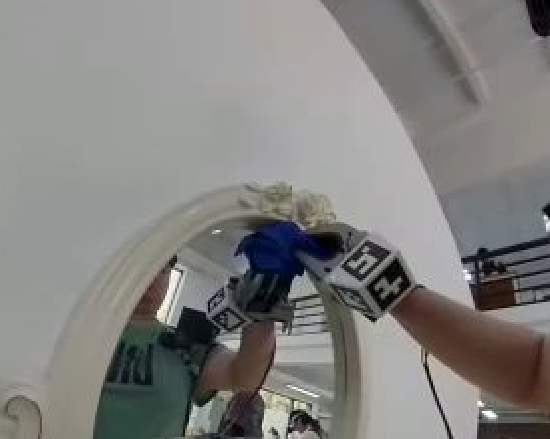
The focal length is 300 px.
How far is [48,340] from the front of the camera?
8.59 inches

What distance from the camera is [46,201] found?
0.268 metres

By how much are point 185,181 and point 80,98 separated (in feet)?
0.593

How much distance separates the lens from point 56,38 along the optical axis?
0.350 m

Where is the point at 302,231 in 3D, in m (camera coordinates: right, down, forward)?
(0.046, 0.019, 0.507)

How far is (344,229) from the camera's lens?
0.475 meters

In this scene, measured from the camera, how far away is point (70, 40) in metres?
0.364

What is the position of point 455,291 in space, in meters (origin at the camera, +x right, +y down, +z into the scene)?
(0.864, 0.300, 1.337)

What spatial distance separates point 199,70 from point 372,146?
0.666 meters

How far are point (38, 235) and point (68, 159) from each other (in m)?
0.100

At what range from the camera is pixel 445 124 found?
493.1 cm

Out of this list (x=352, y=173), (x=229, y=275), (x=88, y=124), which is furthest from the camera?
(x=352, y=173)

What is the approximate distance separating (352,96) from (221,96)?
0.682 metres

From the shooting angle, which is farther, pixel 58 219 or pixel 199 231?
pixel 199 231

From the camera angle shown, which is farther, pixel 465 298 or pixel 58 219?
pixel 465 298

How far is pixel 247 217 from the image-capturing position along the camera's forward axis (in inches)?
17.44

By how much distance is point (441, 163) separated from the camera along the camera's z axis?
201.25 inches

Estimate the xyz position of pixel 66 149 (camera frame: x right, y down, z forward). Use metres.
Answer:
(-0.237, -0.093, 0.304)

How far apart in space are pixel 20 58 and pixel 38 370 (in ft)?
1.294

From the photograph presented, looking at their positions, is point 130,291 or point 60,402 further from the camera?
point 130,291

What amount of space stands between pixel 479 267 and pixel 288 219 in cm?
478.4

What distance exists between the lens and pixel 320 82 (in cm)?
90.5

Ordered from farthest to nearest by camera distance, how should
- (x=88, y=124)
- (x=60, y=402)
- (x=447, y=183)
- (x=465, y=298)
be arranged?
1. (x=447, y=183)
2. (x=465, y=298)
3. (x=88, y=124)
4. (x=60, y=402)
